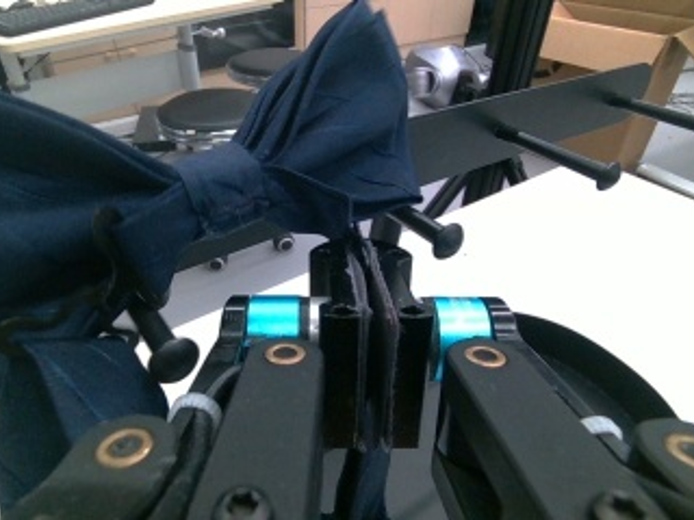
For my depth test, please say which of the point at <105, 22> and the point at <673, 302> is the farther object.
The point at <105, 22>.

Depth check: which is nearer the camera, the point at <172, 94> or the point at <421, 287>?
The point at <421, 287>.

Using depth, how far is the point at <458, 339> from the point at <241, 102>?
1295 mm.

